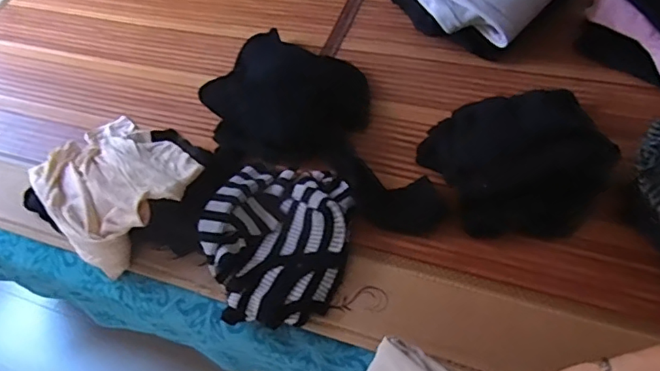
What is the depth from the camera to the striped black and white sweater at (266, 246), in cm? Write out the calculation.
Edges: (275, 167), (275, 328)
Physical size parallel to the image plane ≈ 21.9 cm
Apparent size = 328 - 167 = 161 px
Focal length ≈ 520 px
Depth = focal length × physical size / apparent size = 520 × 21.9 / 161 = 70.7 cm
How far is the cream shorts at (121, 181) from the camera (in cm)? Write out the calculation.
Edges: (179, 136), (83, 260)
Physical size parallel to the image plane ≈ 24.5 cm
Apparent size = √((179 - 83)² + (260 - 136)²) = 157 px
Depth = focal length × physical size / apparent size = 520 × 24.5 / 157 = 81.1 cm
